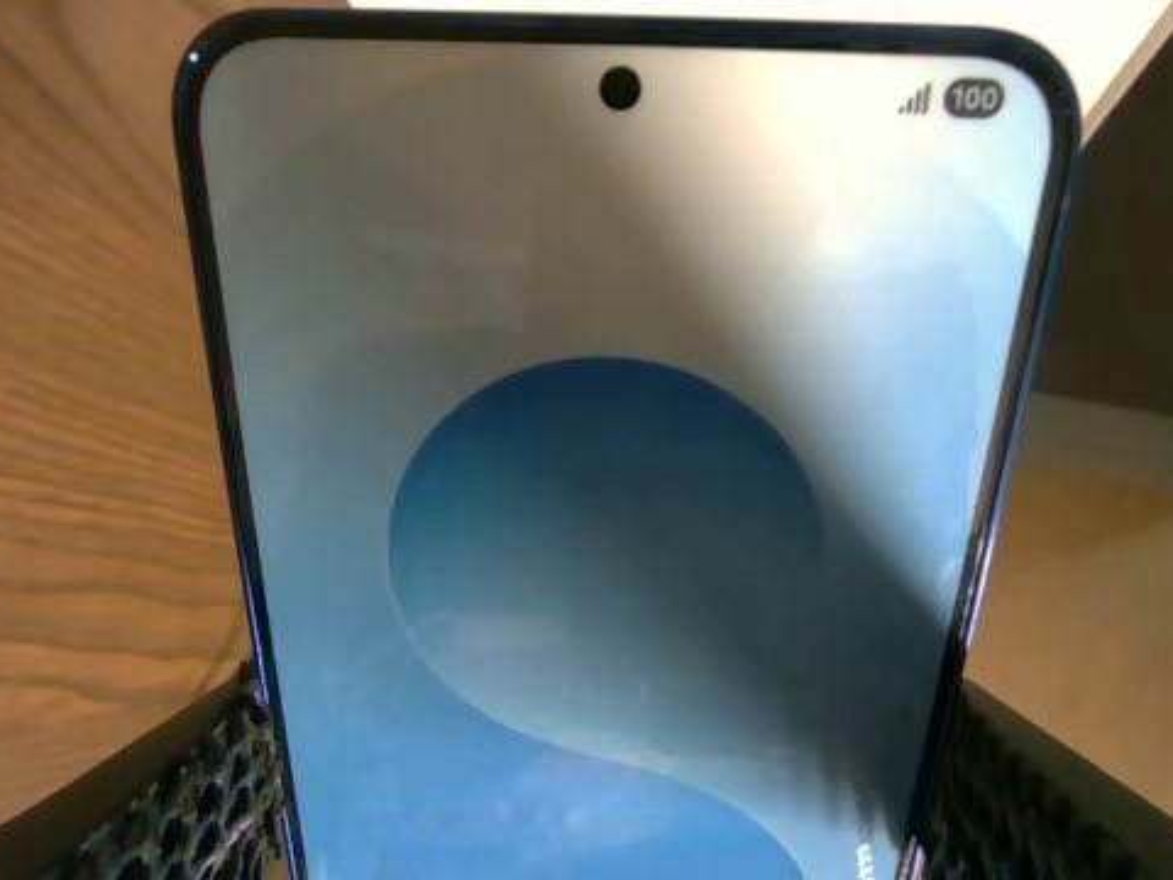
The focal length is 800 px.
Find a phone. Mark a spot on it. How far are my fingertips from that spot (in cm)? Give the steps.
Where the fingertips would meet: at (600, 722), depth ≈ 9.5 cm
Phone: at (626, 257), depth ≈ 7.1 cm
Forward = object depth − fingertip depth = 7.1 − 9.5 = -2.4 cm
Right of the fingertips ≈ 0.3 cm
Down from the fingertips ≈ -5.0 cm
Total distance = √(forward² + right² + down²) = √((-2.4)² + 0.3² + (-5.0)²) = 5.6 cm
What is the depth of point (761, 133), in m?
0.07
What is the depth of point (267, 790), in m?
0.09
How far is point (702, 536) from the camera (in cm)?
8.0
